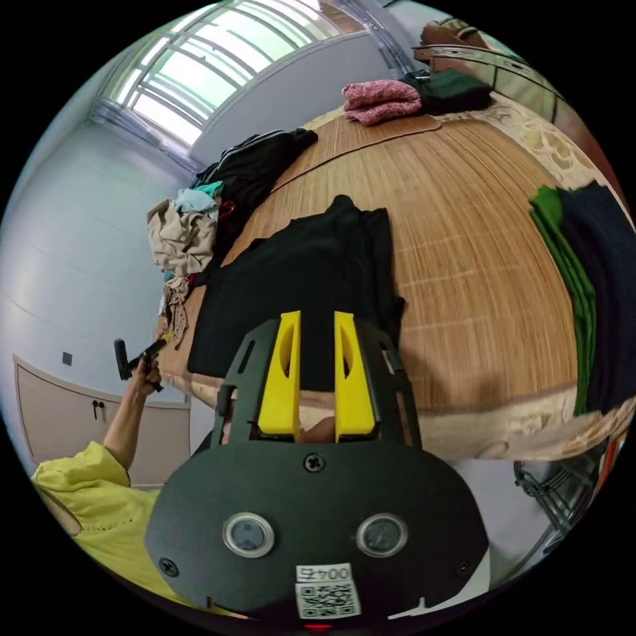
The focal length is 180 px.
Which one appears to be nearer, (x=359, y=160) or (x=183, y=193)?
(x=359, y=160)

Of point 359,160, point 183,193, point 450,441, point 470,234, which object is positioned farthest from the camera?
point 183,193

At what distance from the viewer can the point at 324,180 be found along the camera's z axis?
0.475 meters

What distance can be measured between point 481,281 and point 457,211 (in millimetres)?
149

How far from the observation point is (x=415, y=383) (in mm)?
215

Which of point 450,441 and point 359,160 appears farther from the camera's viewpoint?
point 359,160

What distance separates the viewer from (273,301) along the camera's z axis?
1.237ft

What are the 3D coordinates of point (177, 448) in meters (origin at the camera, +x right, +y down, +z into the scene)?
(-1.653, 1.451, 1.456)

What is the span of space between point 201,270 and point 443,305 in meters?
0.885

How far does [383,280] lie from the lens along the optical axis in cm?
25.3

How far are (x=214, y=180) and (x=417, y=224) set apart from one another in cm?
89.9

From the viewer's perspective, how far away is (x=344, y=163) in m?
0.455

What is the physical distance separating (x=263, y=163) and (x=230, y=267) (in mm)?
522

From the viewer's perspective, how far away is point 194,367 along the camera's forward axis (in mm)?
499

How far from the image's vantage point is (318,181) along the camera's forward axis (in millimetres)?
491

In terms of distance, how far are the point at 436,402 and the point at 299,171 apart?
82.2 cm

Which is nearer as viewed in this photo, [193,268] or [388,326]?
[388,326]

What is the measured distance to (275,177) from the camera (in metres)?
0.662

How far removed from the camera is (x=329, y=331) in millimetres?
283

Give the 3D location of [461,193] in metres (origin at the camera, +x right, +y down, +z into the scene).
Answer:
(0.278, -0.254, 0.242)

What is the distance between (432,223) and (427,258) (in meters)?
0.079

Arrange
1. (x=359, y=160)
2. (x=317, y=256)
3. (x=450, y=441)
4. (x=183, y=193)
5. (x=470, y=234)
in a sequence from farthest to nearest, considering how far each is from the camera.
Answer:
(x=183, y=193) → (x=359, y=160) → (x=317, y=256) → (x=470, y=234) → (x=450, y=441)

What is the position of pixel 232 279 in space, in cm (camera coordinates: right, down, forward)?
(-27.5, -13.8, 53.2)
